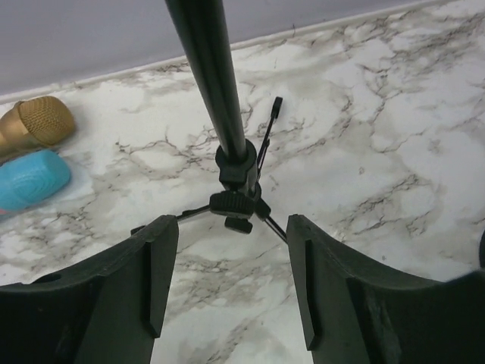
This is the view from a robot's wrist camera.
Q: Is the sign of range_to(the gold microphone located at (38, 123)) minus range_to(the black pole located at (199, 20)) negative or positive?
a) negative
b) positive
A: b)
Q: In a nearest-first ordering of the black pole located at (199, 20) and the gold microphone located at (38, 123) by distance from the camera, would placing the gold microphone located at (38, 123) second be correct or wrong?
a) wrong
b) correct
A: b)
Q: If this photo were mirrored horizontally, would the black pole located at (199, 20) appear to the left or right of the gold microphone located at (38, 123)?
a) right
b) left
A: b)
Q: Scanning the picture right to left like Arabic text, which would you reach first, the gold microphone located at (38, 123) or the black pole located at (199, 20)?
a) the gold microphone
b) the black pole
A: b)
